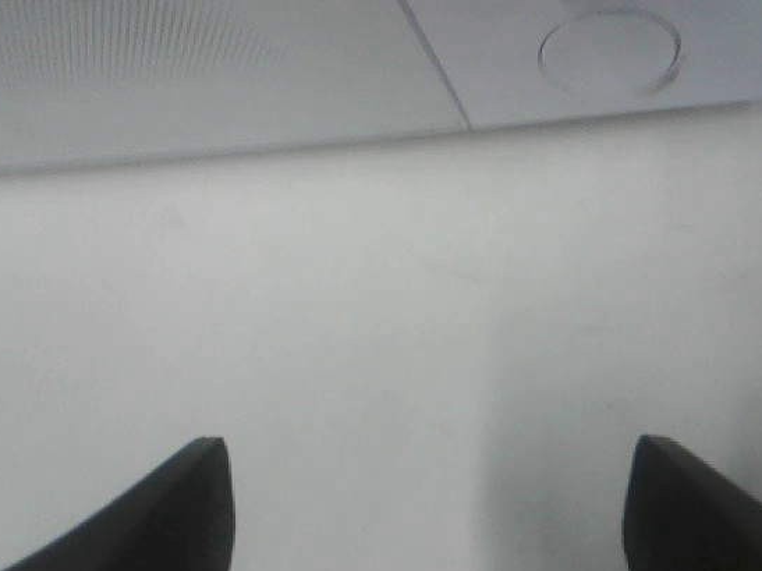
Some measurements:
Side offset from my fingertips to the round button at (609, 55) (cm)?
right by 4.9 centimetres
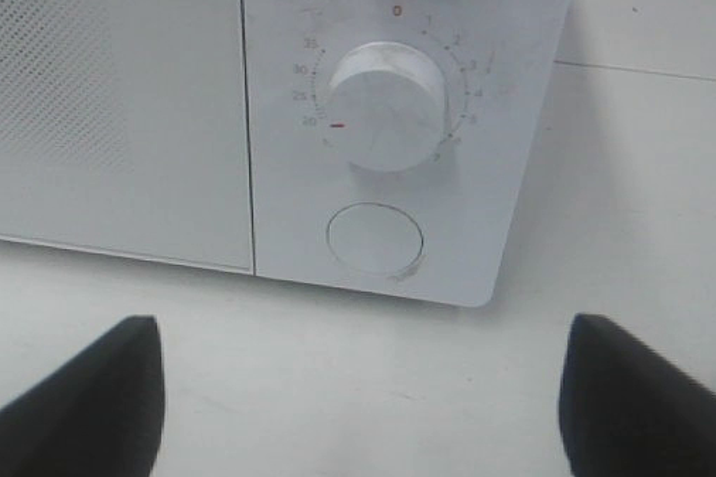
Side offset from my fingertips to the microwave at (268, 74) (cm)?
left by 2.7 centimetres
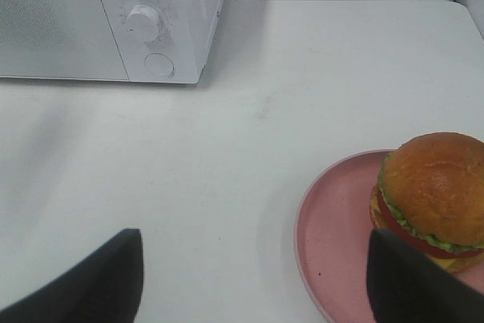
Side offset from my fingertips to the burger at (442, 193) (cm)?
right by 14.5 centimetres
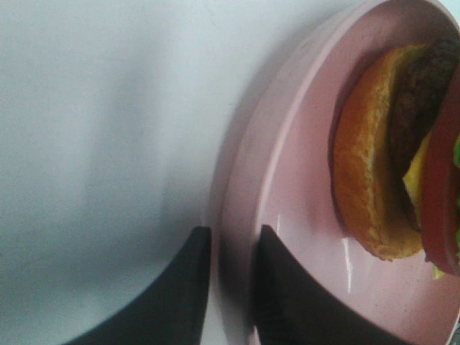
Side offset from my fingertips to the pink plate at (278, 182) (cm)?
right by 2.0 centimetres
